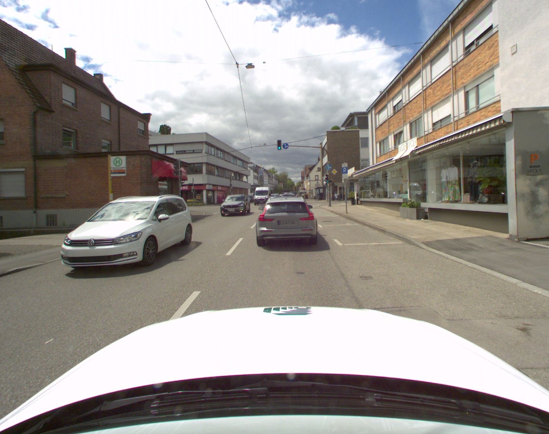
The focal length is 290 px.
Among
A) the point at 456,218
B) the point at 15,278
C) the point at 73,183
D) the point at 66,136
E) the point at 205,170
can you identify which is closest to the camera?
the point at 15,278

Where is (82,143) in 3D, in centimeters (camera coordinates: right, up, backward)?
(-1383, 532, -2126)

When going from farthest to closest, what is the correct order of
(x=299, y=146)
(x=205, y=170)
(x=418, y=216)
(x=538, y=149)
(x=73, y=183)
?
(x=205, y=170), (x=299, y=146), (x=73, y=183), (x=418, y=216), (x=538, y=149)

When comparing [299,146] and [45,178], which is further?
[299,146]

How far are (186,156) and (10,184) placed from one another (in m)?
33.6

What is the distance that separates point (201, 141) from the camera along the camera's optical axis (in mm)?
49982

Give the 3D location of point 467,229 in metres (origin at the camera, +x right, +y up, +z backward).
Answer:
(6.35, -0.39, -9.48)

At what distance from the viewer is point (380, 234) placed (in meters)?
10.6

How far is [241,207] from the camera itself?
21508 mm

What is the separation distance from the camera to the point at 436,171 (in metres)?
12.8

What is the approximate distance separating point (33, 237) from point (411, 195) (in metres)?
17.8

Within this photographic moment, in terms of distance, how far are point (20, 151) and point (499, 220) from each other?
23.9 meters

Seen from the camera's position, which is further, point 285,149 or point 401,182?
point 285,149

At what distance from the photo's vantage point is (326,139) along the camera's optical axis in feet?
147

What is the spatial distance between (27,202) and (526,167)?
77.5 feet

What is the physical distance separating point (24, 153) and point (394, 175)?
2289 cm

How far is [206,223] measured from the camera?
55.2ft

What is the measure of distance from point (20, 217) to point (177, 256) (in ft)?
52.2

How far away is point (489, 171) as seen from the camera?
1024 centimetres

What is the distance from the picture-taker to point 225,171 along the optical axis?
202 ft

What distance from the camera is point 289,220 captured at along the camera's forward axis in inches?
320

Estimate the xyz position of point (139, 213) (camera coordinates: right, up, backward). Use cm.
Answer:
(-401, 13, -890)
